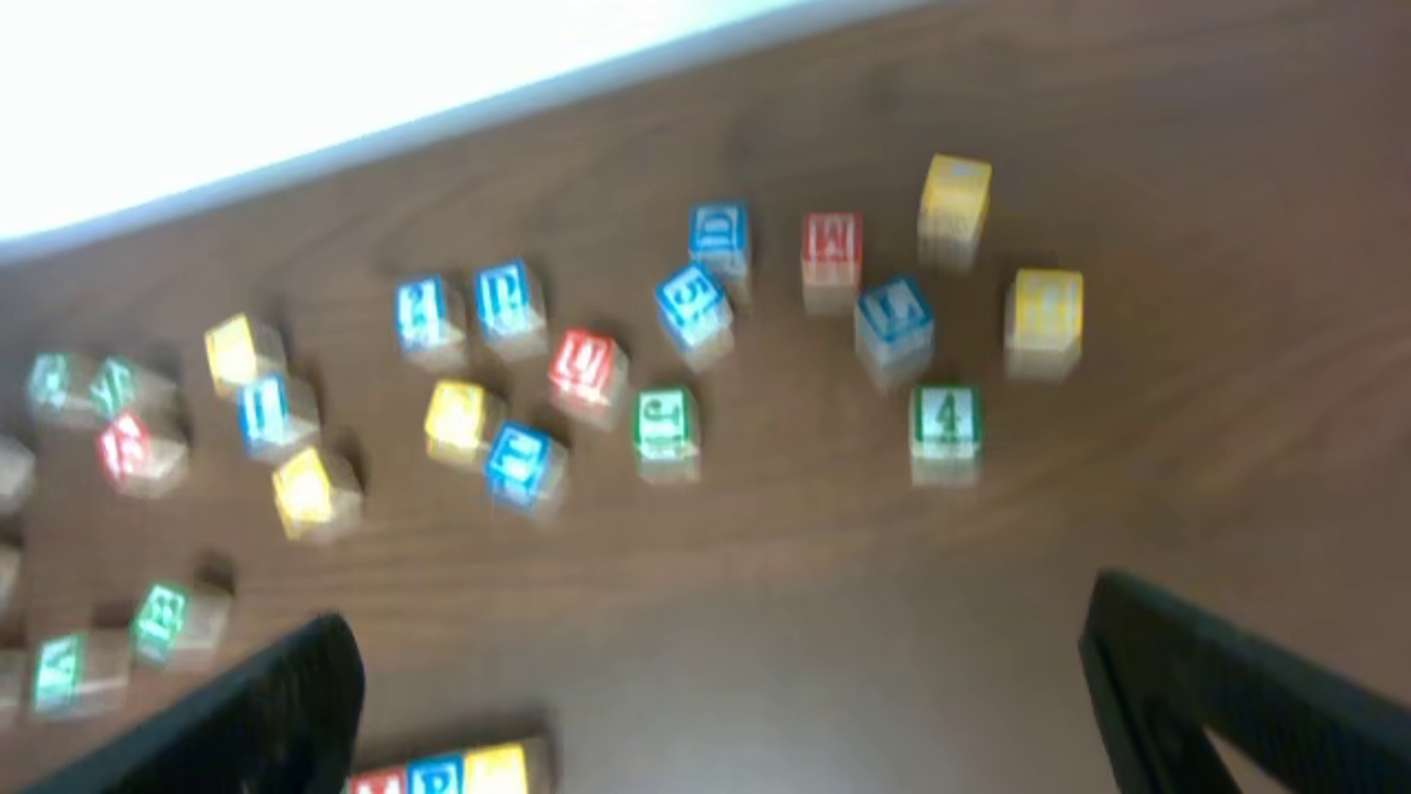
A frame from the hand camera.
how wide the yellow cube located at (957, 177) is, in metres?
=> That'd be about 0.031m.
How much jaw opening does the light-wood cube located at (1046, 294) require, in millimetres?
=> It's about 34mm across.
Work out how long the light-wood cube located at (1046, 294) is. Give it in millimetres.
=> 56mm, roughly.
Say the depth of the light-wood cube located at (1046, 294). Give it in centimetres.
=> Estimated at 34.8cm.
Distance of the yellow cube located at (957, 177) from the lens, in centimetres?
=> 37.6cm, roughly.
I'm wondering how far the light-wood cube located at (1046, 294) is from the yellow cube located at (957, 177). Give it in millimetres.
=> Just about 78mm.
